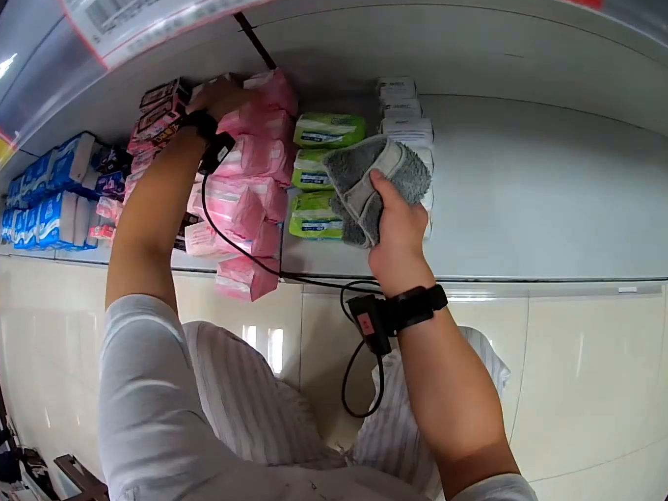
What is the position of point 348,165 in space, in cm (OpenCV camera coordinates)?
(1.7, -10.6, 36.5)

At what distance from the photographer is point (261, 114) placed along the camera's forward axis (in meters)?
0.529

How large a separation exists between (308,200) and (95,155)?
834 millimetres

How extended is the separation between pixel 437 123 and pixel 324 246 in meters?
0.488

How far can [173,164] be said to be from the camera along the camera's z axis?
0.321 m

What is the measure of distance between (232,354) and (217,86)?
1.524 feet

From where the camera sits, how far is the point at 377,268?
34.0 cm

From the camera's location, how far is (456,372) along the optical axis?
26.1 cm

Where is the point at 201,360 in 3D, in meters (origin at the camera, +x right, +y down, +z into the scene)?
(-0.203, 0.166, 0.405)

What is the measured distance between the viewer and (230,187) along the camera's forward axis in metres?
0.456

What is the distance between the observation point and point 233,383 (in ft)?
1.369

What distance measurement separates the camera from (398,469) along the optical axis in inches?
13.31

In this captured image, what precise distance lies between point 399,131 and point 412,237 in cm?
28.5

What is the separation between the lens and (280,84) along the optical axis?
0.554 metres

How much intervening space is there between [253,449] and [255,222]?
1.285 feet

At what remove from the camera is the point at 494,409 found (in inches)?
9.98

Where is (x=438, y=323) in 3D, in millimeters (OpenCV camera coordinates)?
(107, 75, 289)
